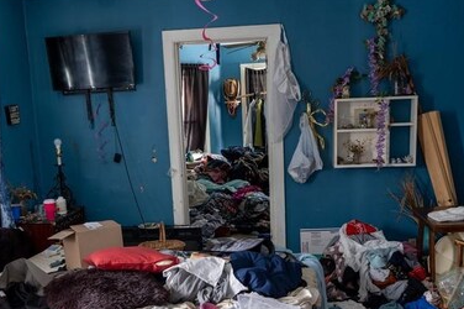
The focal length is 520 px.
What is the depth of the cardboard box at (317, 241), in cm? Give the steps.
Opposite edges: (299, 234), (338, 234)
Physical span ≈ 33.6 cm
Apparent span = 338 - 299 = 39 px
Distance from the camera = focal length * physical span / apparent span = 520 * 33.6 / 39 = 448.0 cm
